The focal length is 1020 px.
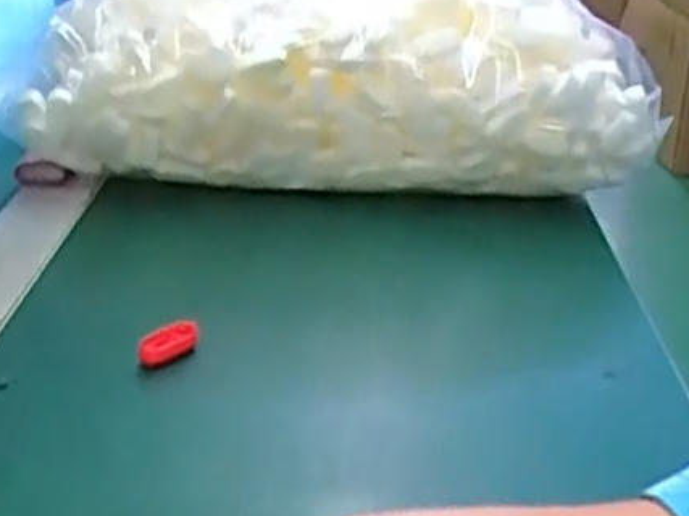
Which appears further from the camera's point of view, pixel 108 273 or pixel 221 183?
pixel 221 183

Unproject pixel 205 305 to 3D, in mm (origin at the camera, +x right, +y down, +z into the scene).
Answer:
(-79, 27, 582)

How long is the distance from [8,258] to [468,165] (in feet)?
1.00

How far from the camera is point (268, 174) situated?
2.256 feet

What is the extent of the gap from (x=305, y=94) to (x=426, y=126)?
0.278ft

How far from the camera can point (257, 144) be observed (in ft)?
2.20

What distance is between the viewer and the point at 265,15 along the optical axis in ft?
2.13

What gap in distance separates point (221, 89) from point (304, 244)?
111mm

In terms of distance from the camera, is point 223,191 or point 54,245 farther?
point 223,191

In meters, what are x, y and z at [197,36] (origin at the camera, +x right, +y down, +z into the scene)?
(-0.093, -0.140, 0.642)

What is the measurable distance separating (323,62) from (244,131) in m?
0.07

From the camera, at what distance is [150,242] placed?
62.9 cm

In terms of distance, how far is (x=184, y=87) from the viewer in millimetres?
639

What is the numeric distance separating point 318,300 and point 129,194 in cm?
17.3

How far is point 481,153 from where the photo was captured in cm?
68.4

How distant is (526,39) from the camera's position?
0.68 metres

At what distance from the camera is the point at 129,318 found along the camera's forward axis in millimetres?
576

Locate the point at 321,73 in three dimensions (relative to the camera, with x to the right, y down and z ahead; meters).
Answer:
(-0.014, -0.115, 0.630)

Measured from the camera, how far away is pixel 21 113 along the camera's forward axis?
642 mm

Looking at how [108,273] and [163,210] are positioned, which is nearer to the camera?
[108,273]

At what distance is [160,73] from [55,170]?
0.350 feet
